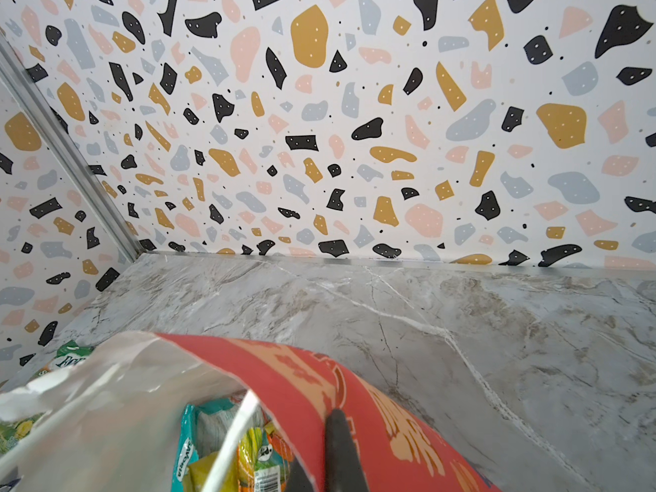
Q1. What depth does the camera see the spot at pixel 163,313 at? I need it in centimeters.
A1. approx. 60.7 centimeters

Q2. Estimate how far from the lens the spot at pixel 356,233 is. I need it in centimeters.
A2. approx. 59.1 centimeters

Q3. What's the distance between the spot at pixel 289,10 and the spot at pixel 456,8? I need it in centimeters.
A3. approx. 20.2 centimeters

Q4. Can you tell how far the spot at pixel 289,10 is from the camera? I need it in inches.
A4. approx. 16.4 inches

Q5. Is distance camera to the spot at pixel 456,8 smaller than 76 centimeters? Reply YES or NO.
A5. YES

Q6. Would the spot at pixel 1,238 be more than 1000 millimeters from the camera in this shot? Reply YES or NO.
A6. NO

